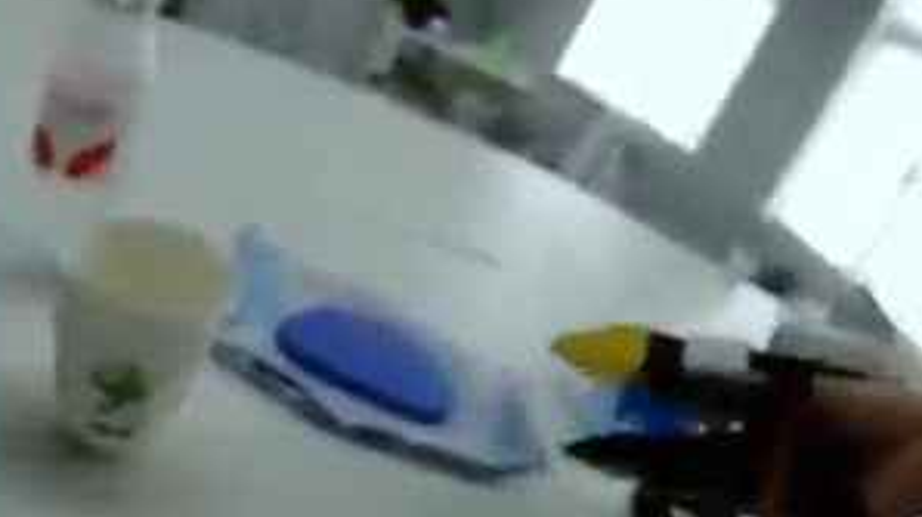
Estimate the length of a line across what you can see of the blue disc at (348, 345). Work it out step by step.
Actual size ≈ 11.2 cm
Edge pixels: (288, 316), (457, 400)
Size in the image = √((457 − 288)² + (400 − 316)²) = 189 px
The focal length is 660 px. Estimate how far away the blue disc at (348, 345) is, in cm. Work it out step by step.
Depth = focal length × actual size ÷ size in the image = 660 × 11.2 ÷ 189 = 39.1 cm
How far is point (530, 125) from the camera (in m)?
3.15
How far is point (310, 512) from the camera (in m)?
0.29
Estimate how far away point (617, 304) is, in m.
0.75
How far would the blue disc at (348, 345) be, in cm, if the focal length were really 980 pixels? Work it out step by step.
Depth = focal length × actual size ÷ size in the image = 980 × 11.2 ÷ 189 = 58.1 cm
